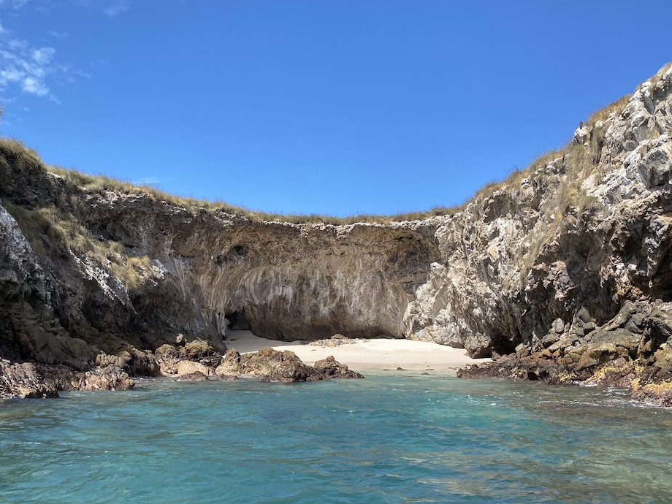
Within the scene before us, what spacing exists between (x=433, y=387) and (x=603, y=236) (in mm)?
6890

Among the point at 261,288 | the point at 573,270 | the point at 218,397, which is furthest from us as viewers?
the point at 261,288

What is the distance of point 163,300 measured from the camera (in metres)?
25.7

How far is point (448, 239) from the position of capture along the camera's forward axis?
1165 inches

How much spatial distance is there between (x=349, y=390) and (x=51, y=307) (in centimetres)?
889

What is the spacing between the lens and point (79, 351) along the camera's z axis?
15437 mm

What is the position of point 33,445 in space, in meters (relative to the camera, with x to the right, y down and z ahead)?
(-3.98, 2.54, 7.33)

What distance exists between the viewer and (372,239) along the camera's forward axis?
3155 centimetres

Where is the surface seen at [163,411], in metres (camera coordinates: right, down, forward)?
(-3.27, 3.03, 10.68)

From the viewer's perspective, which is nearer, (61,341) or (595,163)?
(61,341)

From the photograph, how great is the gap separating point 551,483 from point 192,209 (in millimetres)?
23524

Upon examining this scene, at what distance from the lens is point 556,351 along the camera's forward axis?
18.2m

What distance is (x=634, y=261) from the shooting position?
16141 mm

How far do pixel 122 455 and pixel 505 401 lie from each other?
8331 millimetres

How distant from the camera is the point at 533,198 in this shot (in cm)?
2261

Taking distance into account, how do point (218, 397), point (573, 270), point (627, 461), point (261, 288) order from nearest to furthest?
point (627, 461)
point (218, 397)
point (573, 270)
point (261, 288)

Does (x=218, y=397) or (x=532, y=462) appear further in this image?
(x=218, y=397)

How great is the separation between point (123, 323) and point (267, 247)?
10.7m

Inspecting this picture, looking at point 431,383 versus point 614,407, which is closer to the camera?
point 614,407

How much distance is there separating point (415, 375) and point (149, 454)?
13329 mm

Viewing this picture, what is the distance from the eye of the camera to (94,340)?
1772 centimetres

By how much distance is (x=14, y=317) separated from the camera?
48.1ft

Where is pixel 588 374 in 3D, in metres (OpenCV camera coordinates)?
(6.74, 3.28, 15.38)
